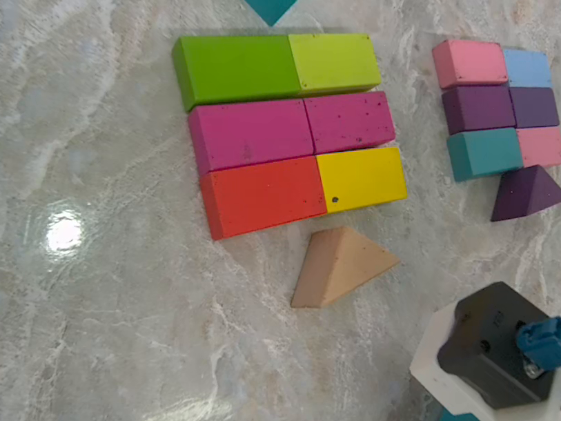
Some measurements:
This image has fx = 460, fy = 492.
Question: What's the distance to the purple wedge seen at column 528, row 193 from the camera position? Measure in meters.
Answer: Around 0.314 m.

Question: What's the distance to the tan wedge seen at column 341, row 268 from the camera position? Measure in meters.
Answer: Around 0.224 m.

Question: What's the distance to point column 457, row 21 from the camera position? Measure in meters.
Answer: Around 0.344 m.

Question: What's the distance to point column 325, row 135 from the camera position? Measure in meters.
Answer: Around 0.248 m.

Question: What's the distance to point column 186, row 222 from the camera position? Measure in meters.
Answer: Around 0.220 m.

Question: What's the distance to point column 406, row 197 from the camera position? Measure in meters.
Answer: Around 0.293 m.

